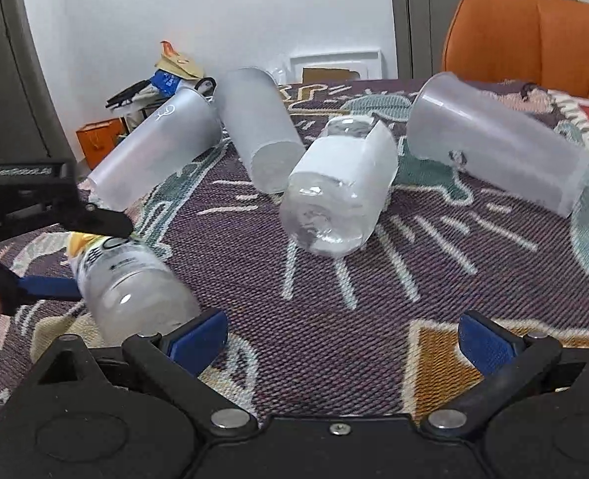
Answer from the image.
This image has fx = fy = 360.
At what distance from the camera does the orange chair at (x=542, y=44) appear in metres? Answer in a sentence.
The distance from the camera to the orange chair at (x=542, y=44) is 0.570 metres.
At what distance from the camera does the white label at (x=333, y=157) appear in metres? Answer in a sentence.
The white label at (x=333, y=157) sits 0.233 metres from the camera.
Work out how far the patterned woven cloth at (x=378, y=292) is from the camera's viewpoint. (Unit: metres) Answer in a sentence.
Measured from the camera, the patterned woven cloth at (x=378, y=292) is 0.216 metres away.
